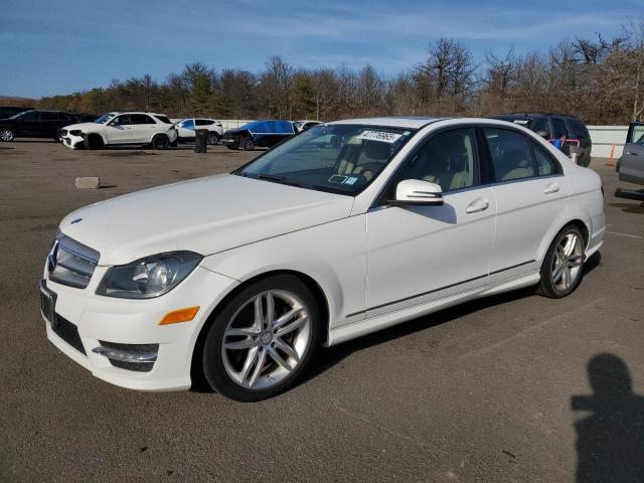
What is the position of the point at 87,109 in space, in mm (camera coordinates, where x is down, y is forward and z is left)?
(-19478, 78875, 34586)

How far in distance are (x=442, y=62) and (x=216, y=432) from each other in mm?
56098

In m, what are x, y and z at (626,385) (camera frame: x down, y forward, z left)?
(0.93, 3.45, -1.96)

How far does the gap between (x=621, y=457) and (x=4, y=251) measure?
640cm

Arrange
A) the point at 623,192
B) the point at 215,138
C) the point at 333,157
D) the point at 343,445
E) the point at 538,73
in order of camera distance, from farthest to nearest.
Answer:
the point at 538,73, the point at 215,138, the point at 623,192, the point at 333,157, the point at 343,445

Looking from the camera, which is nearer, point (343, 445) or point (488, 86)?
point (343, 445)

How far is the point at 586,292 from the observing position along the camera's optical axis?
5316 millimetres

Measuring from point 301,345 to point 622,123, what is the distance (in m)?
40.1

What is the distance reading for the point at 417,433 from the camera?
2881 mm

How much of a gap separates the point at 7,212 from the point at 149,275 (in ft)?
23.9

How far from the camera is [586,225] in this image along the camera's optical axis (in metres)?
5.12

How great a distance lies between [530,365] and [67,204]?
8.66 m

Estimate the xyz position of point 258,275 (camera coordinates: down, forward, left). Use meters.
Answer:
(0.19, 2.95, 0.35)

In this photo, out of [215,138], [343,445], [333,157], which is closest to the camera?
[343,445]

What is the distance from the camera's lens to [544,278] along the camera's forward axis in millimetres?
4859

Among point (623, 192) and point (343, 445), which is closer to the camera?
point (343, 445)

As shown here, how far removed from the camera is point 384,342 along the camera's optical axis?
157 inches

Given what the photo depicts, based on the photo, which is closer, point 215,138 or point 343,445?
point 343,445

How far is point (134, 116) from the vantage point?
2522 cm

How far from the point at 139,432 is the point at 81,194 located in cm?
937

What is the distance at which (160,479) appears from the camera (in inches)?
97.5

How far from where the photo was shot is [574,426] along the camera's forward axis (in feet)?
9.82

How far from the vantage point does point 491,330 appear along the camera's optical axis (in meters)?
4.27
